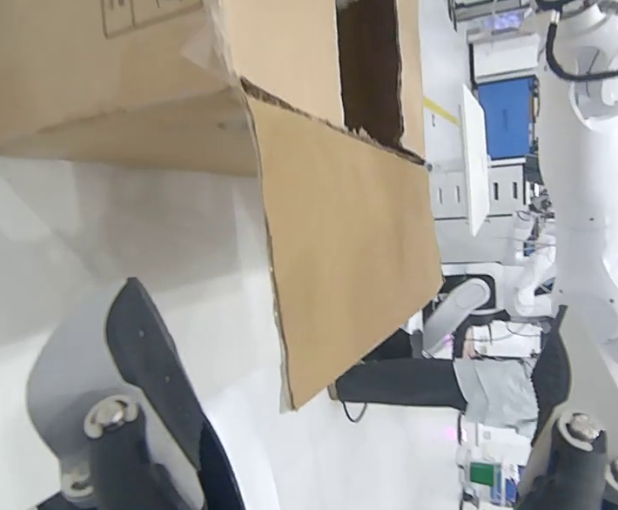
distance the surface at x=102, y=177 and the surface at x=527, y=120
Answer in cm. 805.5 cm.
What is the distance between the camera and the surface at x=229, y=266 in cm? 39.7 cm.
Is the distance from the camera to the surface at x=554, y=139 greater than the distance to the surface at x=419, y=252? Yep.
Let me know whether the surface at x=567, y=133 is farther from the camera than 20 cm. Yep.
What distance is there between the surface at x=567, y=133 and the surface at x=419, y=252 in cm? 23.8 cm.
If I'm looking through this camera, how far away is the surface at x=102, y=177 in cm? 29.0 cm.
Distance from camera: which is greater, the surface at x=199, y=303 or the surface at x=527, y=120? The surface at x=527, y=120.
